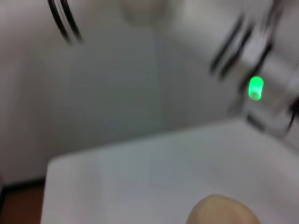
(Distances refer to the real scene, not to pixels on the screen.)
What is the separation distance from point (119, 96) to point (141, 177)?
0.671 meters

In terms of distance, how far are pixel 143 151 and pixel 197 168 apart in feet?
0.472

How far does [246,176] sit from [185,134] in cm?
21.2

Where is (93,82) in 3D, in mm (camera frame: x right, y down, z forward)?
(-249, -127, 1185)

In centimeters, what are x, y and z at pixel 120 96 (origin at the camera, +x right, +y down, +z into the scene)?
(-14.1, -7.1, 122.8)

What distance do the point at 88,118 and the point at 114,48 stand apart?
0.341 metres

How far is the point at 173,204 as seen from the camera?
1.723 ft

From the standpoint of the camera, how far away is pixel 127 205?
1.762 ft

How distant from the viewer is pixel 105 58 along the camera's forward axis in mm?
1143

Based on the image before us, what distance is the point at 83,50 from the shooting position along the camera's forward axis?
1120mm

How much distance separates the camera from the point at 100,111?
4.107 ft

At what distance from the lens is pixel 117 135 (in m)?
1.324

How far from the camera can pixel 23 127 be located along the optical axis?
125.3 cm

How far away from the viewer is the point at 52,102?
1.211 meters

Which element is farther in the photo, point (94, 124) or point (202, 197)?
point (94, 124)

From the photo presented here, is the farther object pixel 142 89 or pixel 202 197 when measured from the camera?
pixel 142 89

